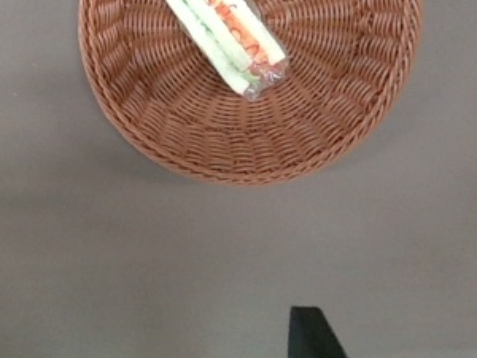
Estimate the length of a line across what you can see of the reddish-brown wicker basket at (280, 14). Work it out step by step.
Physical span ≈ 28.8 cm
Edges: (80, 14), (420, 14)
Span in the image = 420 - 80 = 340 px
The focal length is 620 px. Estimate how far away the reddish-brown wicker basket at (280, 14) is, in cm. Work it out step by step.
Distance from the camera = focal length · physical span / span in the image = 620 · 28.8 / 340 = 52.5 cm
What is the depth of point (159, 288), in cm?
66.8
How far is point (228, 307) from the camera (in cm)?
67.3
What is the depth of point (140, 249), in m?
0.654
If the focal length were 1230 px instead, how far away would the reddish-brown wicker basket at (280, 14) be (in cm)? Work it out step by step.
Distance from the camera = focal length · physical span / span in the image = 1230 · 28.8 / 340 = 104.2 cm
